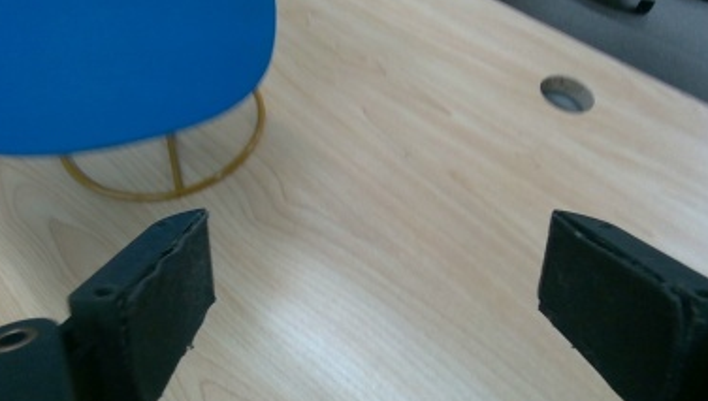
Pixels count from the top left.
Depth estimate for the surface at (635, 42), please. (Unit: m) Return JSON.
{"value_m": 1.499}
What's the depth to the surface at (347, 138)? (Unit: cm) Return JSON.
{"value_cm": 33.3}
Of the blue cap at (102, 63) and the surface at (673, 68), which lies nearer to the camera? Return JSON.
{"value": "blue cap at (102, 63)"}
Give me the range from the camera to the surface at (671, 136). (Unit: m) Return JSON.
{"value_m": 0.369}
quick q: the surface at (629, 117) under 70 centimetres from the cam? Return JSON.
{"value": true}
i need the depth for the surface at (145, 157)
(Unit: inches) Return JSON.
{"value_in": 11.9}
